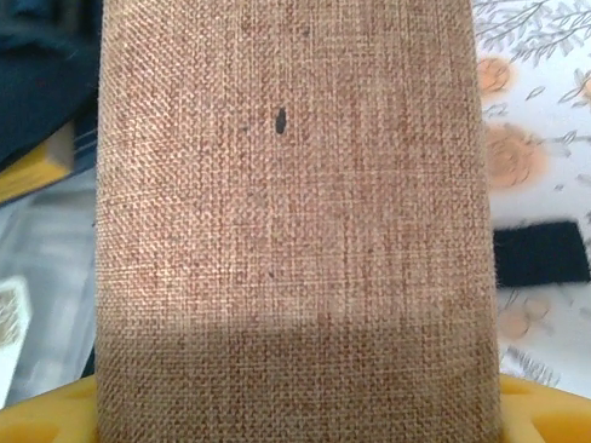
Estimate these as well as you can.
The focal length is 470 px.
Distance of point <453, 207> from the lens, in cm? Answer: About 6.2 centimetres
Work out which of the brown woven case at <287, 202> and point <566, 214> is closer to the camera. Answer: The brown woven case at <287, 202>
Point <562, 230> is how far from the dark strap at <541, 251>, in cm? Answer: About 1.2 centimetres
Verify: point <74, 310> has smaller depth from the camera than point <316, 127>. (Y/N) Answer: N
How far into the scene is the dark strap at <541, 251>, counting from the camera, in cm? Answer: About 18.2 centimetres
From the camera, how far is point <420, 435>, in cm? Answer: About 5.9 centimetres
is point <465, 127> more distant from the lens than point <562, 230>
(Y/N) Answer: N
